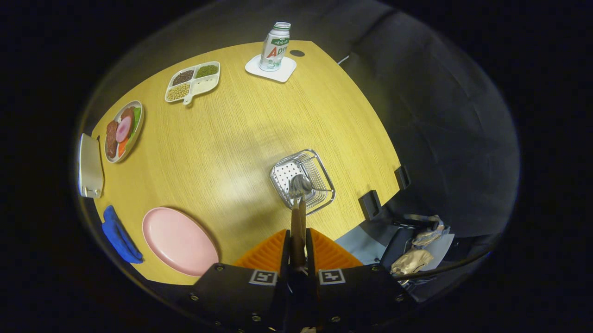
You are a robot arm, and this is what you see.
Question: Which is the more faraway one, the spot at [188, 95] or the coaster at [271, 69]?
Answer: the coaster at [271, 69]

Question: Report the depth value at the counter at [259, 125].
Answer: ~33.2cm

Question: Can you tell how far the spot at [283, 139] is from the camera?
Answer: ~34.6cm

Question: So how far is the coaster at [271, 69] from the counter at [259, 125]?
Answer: ~22.3cm

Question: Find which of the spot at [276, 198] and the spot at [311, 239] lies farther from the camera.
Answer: the spot at [276, 198]

